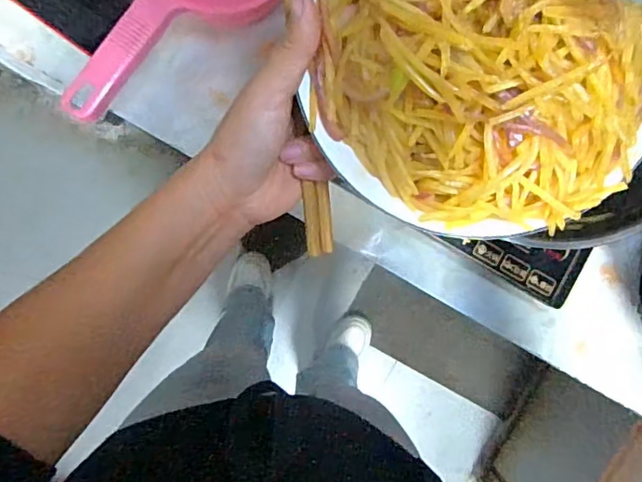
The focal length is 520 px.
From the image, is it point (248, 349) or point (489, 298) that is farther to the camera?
point (248, 349)

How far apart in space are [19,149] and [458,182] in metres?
1.247

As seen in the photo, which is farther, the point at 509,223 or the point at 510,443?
the point at 510,443

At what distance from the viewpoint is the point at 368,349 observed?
4.082ft

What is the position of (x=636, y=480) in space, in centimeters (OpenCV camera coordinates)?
(52.7, 39.6, 82.4)

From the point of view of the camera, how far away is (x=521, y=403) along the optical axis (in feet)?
4.172

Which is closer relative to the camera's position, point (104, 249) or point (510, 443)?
point (104, 249)

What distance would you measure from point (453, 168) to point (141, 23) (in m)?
0.329

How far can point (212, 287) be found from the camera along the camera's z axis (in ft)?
3.953

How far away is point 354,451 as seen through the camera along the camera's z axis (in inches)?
16.41

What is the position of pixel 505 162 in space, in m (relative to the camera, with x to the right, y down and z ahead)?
(0.088, -0.037, 0.237)

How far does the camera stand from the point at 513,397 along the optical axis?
1281 mm

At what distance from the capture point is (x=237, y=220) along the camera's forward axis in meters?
0.288

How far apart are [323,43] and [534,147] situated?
0.366ft

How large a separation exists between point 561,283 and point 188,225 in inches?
15.02

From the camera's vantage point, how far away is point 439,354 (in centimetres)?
130.1

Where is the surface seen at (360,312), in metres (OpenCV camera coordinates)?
(0.107, 0.174, 1.290)

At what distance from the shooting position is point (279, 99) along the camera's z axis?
25.7 cm

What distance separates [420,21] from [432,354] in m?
1.176

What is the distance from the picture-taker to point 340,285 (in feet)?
4.263

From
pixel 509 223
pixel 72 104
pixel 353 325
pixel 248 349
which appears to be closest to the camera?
pixel 509 223

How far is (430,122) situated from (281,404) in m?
0.265

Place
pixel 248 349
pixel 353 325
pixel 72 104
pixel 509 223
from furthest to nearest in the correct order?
pixel 353 325 → pixel 248 349 → pixel 72 104 → pixel 509 223
